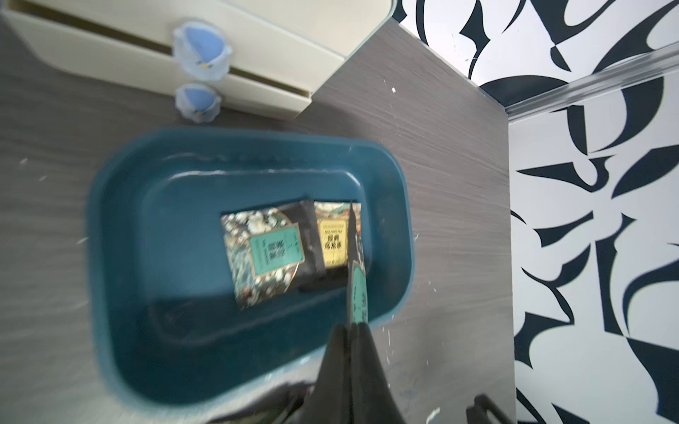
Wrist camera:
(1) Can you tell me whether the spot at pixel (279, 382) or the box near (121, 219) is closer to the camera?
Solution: The box near (121, 219).
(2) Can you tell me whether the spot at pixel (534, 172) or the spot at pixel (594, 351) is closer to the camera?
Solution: The spot at pixel (594, 351).
